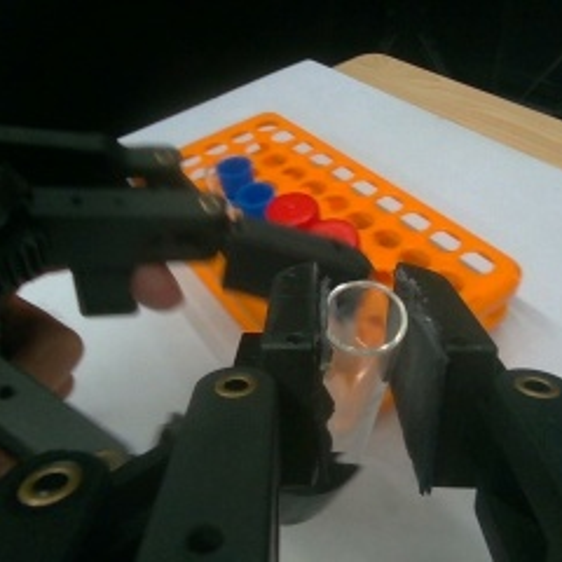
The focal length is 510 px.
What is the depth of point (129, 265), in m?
0.141
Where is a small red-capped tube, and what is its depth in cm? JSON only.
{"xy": [293, 209], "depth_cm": 19.1}
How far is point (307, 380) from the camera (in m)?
0.072
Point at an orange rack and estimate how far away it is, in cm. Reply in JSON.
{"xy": [408, 235], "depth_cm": 28.1}
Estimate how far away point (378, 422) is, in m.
0.257
